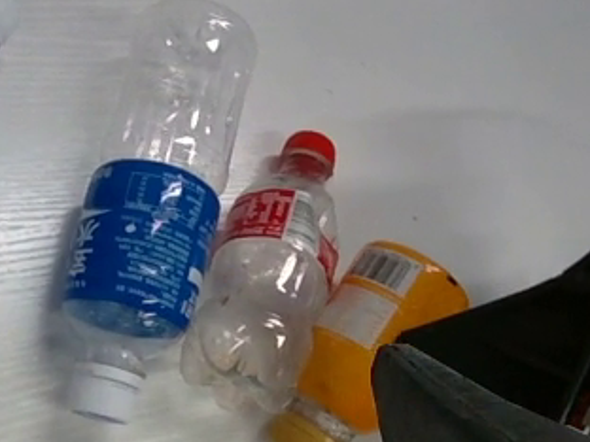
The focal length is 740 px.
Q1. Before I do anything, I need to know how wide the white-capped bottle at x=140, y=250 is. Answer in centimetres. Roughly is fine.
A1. That'd be about 6 centimetres.

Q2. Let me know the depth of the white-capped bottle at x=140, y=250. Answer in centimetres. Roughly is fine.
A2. Approximately 32 centimetres.

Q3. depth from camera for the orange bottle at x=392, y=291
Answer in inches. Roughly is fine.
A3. Roughly 14 inches.

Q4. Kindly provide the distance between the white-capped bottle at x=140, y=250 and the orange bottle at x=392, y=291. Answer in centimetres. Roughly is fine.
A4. The distance is about 13 centimetres.

